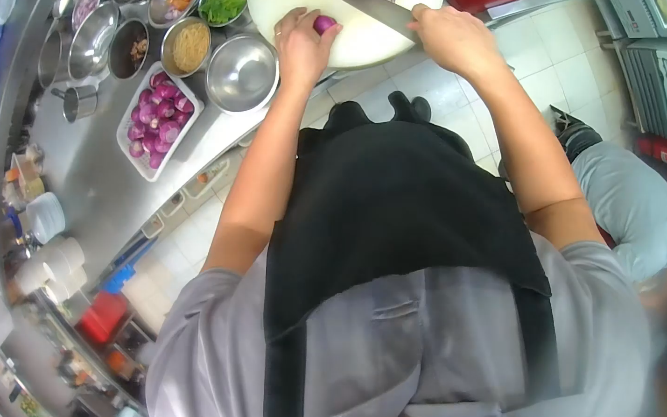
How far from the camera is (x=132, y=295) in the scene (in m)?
1.866

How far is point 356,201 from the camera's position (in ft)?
0.878

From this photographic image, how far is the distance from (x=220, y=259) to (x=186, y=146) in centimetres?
43.3

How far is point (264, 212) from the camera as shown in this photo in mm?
387

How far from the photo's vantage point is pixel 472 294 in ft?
0.573

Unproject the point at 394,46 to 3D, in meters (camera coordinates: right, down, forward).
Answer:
(0.100, -0.282, 0.434)

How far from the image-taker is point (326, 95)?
131.8 cm

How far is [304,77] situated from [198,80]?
1.140 ft

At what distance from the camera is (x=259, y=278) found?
0.742 feet

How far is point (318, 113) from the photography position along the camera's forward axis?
3.920 feet

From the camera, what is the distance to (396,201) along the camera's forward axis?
0.839 feet

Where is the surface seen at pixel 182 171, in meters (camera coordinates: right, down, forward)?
(-0.399, -0.100, 0.680)

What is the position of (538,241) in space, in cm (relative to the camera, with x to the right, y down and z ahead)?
(17.8, 2.8, 20.2)

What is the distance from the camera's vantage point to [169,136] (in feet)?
1.868

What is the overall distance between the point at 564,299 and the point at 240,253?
0.358 meters
